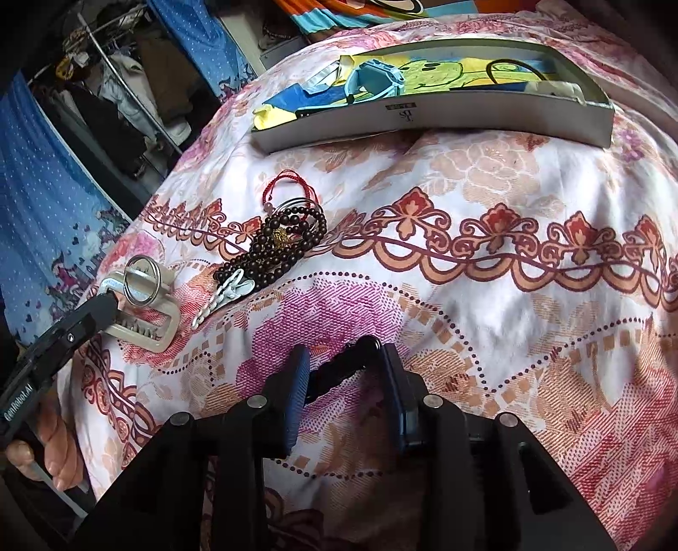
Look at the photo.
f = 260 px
(1) Please report the distance between the lens and the beige clip at (x=146, y=326). A rough figure will do.
Solution: Seen from the camera, the beige clip at (x=146, y=326) lies at a depth of 148 millimeters.
(2) Guess how far the watch at (x=373, y=80) is from the lens. A rough figure will do.
Solution: The watch at (x=373, y=80) appears at a camera distance of 190 millimeters.
(3) Compute the depth of the bedspread at (x=487, y=178) in camera coordinates. A rough figure will do.
Solution: From the viewpoint of this photo, the bedspread at (x=487, y=178) is 119 millimeters away.
(4) please estimate depth for the box at (x=466, y=116)
A rough figure will do.
Solution: From where the picture was taken, the box at (x=466, y=116) is about 138 millimeters away.
(5) What's the distance to pixel (x=440, y=199) from the camera position? A rough figure will do.
Solution: From the viewpoint of this photo, pixel (x=440, y=199) is 125 millimeters away.
(6) Which is further into the scene, pixel (x=310, y=469) or the tray at (x=424, y=116)?
Solution: In terms of distance to the camera, between pixel (x=310, y=469) and the tray at (x=424, y=116) the larger belongs to the tray at (x=424, y=116).
(7) In the actual world, the watch at (x=373, y=80) is how far from pixel (x=438, y=134)? A rough figure will do.
Solution: Going straight from the watch at (x=373, y=80) to pixel (x=438, y=134) covers 97 millimeters.
(8) What's the camera's distance to pixel (x=169, y=215)? A rough figure will do.
Solution: Measured from the camera, pixel (x=169, y=215) is 275 millimeters away.
